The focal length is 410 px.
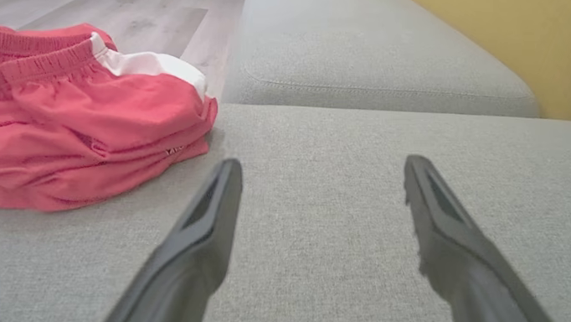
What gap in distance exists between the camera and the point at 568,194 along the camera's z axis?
0.339 m

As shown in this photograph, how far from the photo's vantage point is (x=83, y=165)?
302mm

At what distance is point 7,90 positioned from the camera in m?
0.312

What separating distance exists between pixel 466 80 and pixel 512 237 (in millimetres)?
466

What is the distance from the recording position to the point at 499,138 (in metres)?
0.431

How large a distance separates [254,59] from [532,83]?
1.803 feet

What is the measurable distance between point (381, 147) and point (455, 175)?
0.076 meters

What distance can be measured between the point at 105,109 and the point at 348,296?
222 millimetres

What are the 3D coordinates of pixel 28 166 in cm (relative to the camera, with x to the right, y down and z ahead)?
(-17.5, 0.3, 29.2)

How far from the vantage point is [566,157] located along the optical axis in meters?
0.399

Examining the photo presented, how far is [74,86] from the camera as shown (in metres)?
0.316

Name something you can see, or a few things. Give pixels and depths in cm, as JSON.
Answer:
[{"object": "garment", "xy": [78, 124], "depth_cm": 29.5}]

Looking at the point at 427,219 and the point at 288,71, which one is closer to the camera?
the point at 427,219

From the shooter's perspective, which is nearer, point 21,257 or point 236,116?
point 21,257

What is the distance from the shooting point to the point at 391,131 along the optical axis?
43.5cm

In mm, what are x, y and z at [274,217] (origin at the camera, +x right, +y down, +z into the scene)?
(-8, 41, 305)

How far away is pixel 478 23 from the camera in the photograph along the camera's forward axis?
980mm

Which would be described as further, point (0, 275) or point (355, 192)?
point (355, 192)
